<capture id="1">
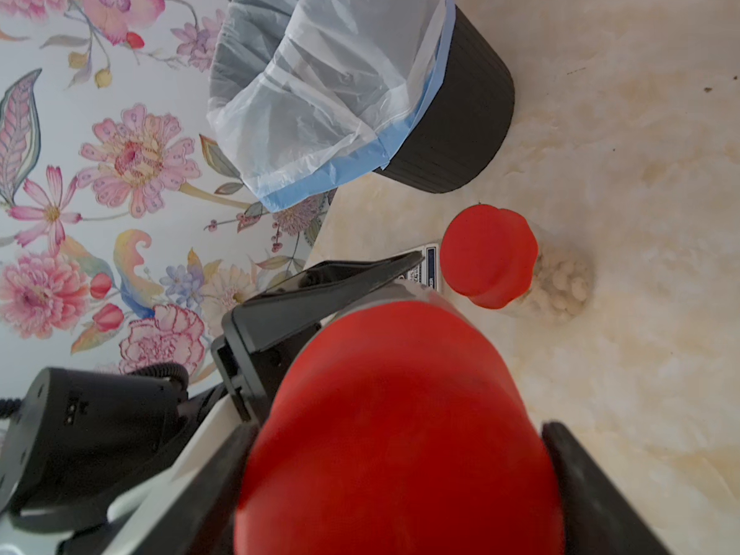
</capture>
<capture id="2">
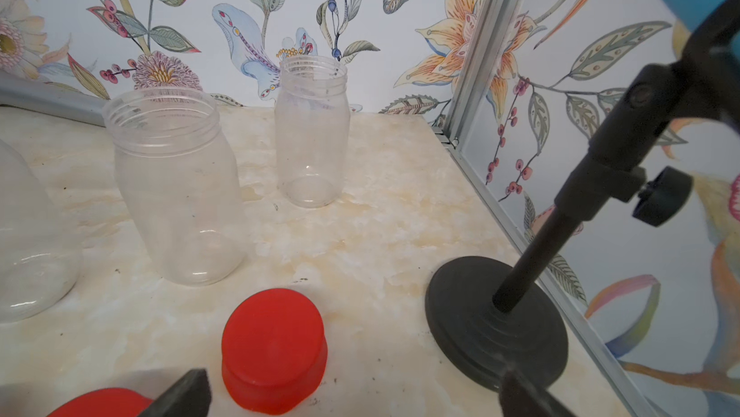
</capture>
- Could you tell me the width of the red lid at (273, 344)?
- approx. 65 millimetres
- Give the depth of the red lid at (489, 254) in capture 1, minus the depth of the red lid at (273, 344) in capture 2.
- 104 millimetres
